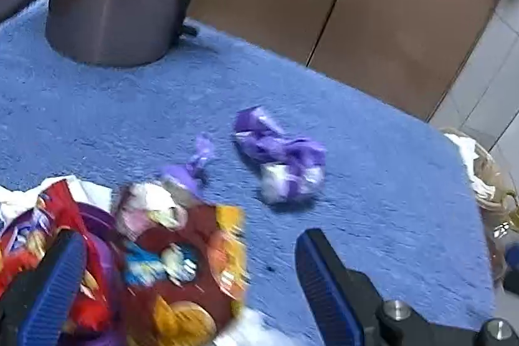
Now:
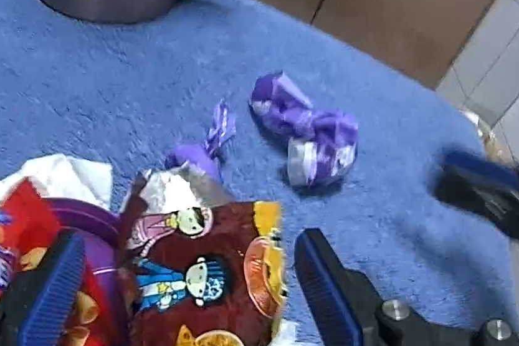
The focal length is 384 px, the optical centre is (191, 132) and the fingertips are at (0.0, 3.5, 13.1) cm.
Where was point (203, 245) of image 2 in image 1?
[179, 237]
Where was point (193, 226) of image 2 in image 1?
[171, 221]
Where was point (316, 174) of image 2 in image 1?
[288, 193]
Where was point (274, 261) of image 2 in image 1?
[237, 253]
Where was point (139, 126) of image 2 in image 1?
[135, 154]
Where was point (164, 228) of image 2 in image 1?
[147, 221]
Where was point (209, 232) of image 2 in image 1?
[184, 227]
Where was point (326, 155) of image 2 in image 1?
[296, 175]
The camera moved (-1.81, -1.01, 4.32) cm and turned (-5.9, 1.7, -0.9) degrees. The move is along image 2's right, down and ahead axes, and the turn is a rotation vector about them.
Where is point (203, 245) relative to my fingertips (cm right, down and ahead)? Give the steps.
Same point in image 1: (179, 237)
Lens distortion: small
With the camera's turn undone = (179, 237) rotated by (5.9, -1.7, 0.9) degrees = (167, 195)
Disparity in y = 195 − 245 = -50 px
Pixels from centre = 195 − 132 = 63 px
Depth = (focal length × move down − pixels from centre × move ahead) ÷ disparity = (384 × (-1.01) − 63 × 4.32) ÷ (-50) = (-387.84 − 272.16) ÷ (-50) = -660 ÷ (-50) = 13.2 cm
Right of the camera = (x − centre x) × depth ÷ focal length = (203 − 191) × 13.2 ÷ 384 = 0.4 cm
Down from the camera = (y − centre y) × depth ÷ focal length = (245 − 132) × 13.2 ÷ 384 = 3.9 cm
From the fingertips = (right, down, depth) − fingertips = (0.4, 3.9, 13.2) − (0.0, 3.5, 13.1) = (0.4, 0.4, 0.1) cm
Between the fingers? yes
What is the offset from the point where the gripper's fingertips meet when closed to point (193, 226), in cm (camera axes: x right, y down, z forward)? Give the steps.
Same point in image 1: (171, 221)
Lens distortion: small
With the camera's turn undone = (171, 221) rotated by (5.9, -1.7, 0.9) degrees = (159, 180)
Disparity in y = 180 − 226 = -46 px
Pixels from centre = 180 − 132 = 48 px
Depth = (focal length × move down − pixels from centre × move ahead) ÷ disparity = (384 × (-1.01) − 48 × 4.32) ÷ (-46) = (-387.84 − 207.36) ÷ (-46) = -595.2 ÷ (-46) = 12.9 cm
Right of the camera = (x − centre x) × depth ÷ focal length = (193 − 191) × 12.9 ÷ 384 = 0.1 cm
Down from the camera = (y − centre y) × depth ÷ focal length = (226 − 132) × 12.9 ÷ 384 = 3.2 cm
From the fingertips = (right, down, depth) − fingertips = (0.1, 3.2, 12.9) − (0.0, 3.5, 13.1) = (0.1, -0.3, -0.2) cm
Between the fingers? yes
